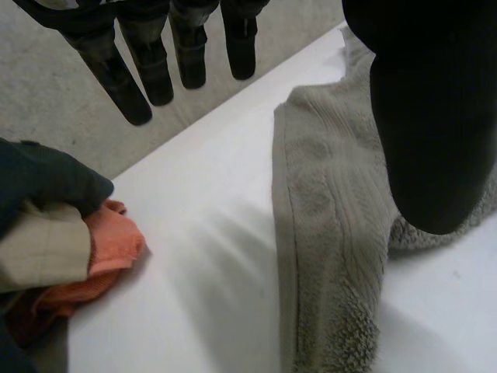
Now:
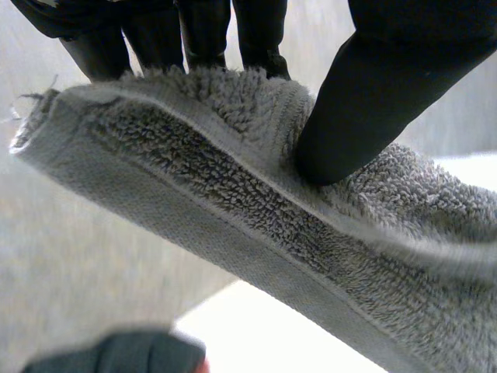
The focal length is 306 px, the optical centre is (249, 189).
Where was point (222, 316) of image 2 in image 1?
[144, 174]
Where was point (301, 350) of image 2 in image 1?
[226, 178]
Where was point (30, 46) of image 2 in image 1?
out of view
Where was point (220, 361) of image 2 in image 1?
[134, 210]
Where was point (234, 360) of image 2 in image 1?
[150, 205]
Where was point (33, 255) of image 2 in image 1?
out of view
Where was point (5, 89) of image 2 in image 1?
out of view
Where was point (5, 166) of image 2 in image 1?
out of view
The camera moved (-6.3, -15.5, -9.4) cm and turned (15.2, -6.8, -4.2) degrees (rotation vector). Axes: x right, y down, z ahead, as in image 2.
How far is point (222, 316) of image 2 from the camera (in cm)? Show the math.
Match in image 1: (144, 174)
Lens distortion: small
With the camera's turn undone = (144, 174) rotated by (-15.2, 6.8, 4.2) degrees = (180, 249)
Disparity in y = 249 − 316 = -67 px
Pixels from centre = 249 − 189 = 60 px
Depth = (focal length × move down − pixels from centre × move ahead) ÷ disparity = (306 × (-15.5) − 60 × (-9.4)) ÷ (-67) = (-4743 − (-564)) ÷ (-67) = -4179 ÷ (-67) = 62.4 cm
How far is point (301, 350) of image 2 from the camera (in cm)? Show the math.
Match in image 1: (226, 178)
Lens distortion: small
With the camera's turn undone = (226, 178) rotated by (-15.2, 6.8, 4.2) degrees = (260, 260)
Disparity in y = 260 − 350 = -90 px
Pixels from centre = 260 − 189 = 71 px
Depth = (focal length × move down − pixels from centre × move ahead) ÷ disparity = (306 × (-15.5) − 71 × (-9.4)) ÷ (-90) = (-4743 − (-667.4)) ÷ (-90) = -4075.6 ÷ (-90) = 45.3 cm
